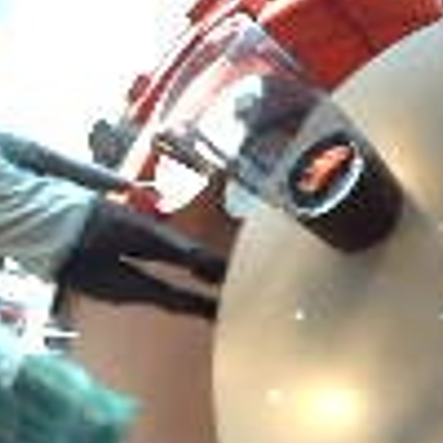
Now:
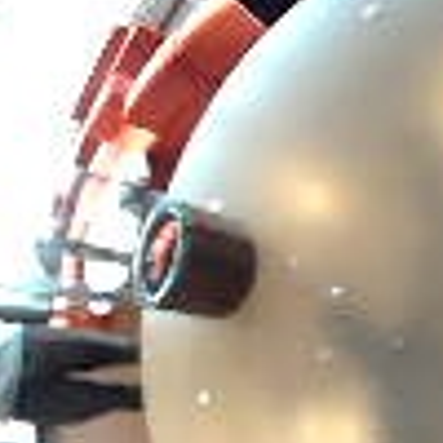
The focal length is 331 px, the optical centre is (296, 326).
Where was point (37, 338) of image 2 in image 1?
[104, 212]
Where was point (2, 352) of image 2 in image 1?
[66, 214]
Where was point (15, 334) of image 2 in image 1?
[85, 200]
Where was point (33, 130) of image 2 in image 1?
[144, 16]
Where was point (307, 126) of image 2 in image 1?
out of view
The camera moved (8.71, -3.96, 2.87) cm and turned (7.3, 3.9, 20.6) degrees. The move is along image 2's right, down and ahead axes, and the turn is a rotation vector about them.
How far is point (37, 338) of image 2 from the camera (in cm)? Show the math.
Same point in image 1: (104, 212)
Lens distortion: too large to triangulate
Depth by eye ≈ 95.8 cm
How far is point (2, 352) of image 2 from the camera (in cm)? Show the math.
Same point in image 1: (66, 214)
Lens distortion: too large to triangulate
Depth by eye ≈ 85.5 cm
